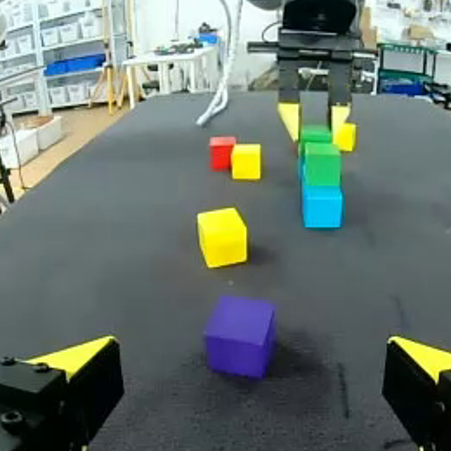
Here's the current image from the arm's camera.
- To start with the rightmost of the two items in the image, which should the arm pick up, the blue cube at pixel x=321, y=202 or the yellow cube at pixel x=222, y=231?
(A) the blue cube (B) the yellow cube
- (A) the blue cube
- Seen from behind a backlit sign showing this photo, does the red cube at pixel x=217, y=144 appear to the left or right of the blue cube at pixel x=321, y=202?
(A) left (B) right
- (B) right
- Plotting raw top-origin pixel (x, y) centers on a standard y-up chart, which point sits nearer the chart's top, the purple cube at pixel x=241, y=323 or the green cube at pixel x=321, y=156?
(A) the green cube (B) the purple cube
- (B) the purple cube
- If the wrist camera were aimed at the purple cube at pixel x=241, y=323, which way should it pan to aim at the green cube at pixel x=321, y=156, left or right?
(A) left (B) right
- (B) right
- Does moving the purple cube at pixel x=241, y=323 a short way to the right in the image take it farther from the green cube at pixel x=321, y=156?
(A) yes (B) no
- (B) no
